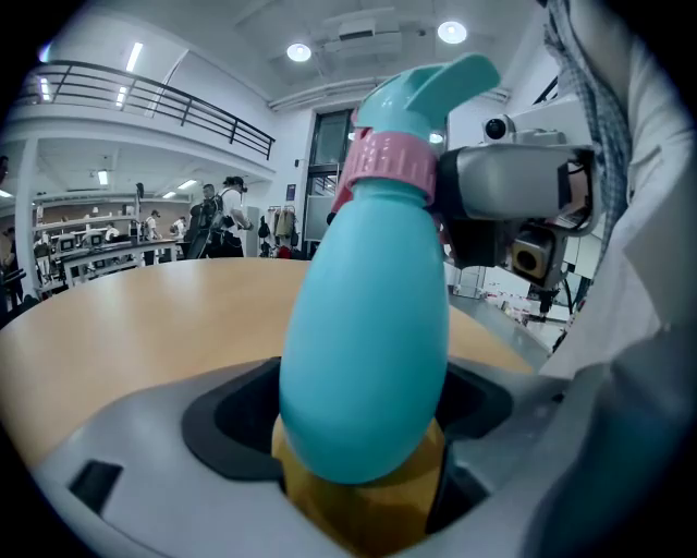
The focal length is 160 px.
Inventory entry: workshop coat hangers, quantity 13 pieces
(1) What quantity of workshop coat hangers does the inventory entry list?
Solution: The entry lists 13 pieces.
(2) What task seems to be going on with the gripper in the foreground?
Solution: The gripper seems to be picking up or handling a spray bottle at a table.
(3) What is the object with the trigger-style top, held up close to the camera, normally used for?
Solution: Spraying liquid
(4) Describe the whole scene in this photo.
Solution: A wide-angle view shows a gripper close to a teal and pink object, with a round wooden-looking tabletop behind it. Beyond the table is a bright, high-ceilinged workspace with white walls, an upper level with a dark railing, and several people standing near workbenches.
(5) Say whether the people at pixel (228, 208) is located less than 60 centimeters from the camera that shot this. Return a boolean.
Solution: false
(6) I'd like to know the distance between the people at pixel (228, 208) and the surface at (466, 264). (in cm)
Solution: approx. 164.1 centimeters
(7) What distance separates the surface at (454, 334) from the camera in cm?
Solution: approx. 23.3 centimeters
